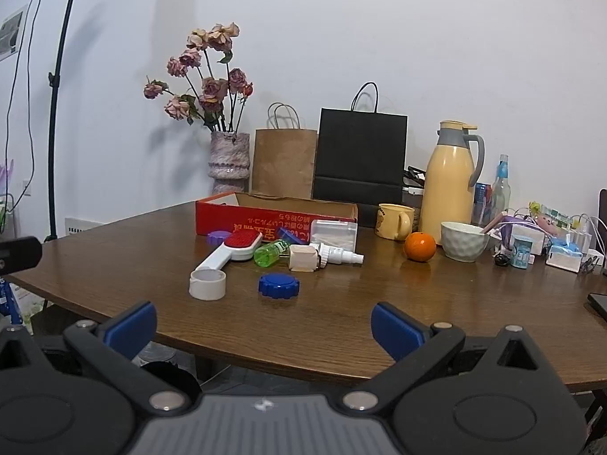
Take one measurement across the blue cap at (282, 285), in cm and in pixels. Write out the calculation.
Actual size ≈ 5.2 cm
Edges: (259, 285), (299, 286)
Size in pixels = √((299 - 259)² + (286 - 285)²) = 40 px
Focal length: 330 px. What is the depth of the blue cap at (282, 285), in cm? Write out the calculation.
Depth = focal length · actual size / size in pixels = 330 · 5.2 / 40 = 42.9 cm
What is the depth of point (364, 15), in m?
0.878
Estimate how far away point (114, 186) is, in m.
1.288
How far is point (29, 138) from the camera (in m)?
1.429
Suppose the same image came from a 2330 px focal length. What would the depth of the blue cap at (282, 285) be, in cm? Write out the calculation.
Depth = focal length · actual size / size in pixels = 2330 · 5.2 / 40 = 302.9 cm
